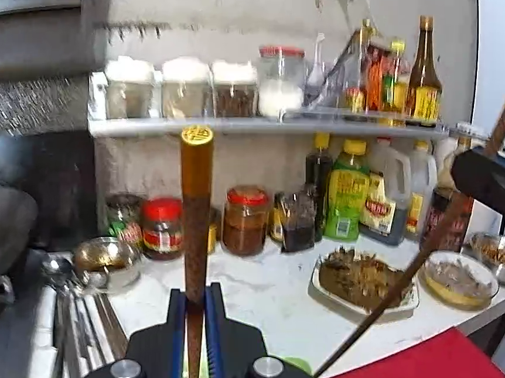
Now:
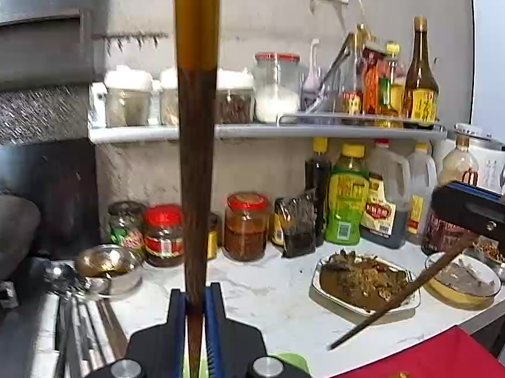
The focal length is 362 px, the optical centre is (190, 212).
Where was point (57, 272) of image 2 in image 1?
[55, 266]
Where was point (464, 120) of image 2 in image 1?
[466, 119]
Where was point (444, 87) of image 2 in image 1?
[447, 85]
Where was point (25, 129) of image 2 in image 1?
[23, 119]
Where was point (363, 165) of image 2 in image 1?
[364, 162]
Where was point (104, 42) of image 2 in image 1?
[105, 31]
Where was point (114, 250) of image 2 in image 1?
[112, 244]
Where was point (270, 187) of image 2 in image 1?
[270, 182]
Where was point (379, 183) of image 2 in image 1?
[380, 180]
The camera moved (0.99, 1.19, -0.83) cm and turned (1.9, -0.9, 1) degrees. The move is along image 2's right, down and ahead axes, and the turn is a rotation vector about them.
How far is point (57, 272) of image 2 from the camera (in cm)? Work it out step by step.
In image 1: (55, 266)
Lens distortion: too large to triangulate
Depth by eye ≈ 65.0 cm
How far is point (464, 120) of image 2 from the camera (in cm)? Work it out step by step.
In image 1: (466, 119)
Lens distortion: too large to triangulate
Depth by eye ≈ 87.2 cm
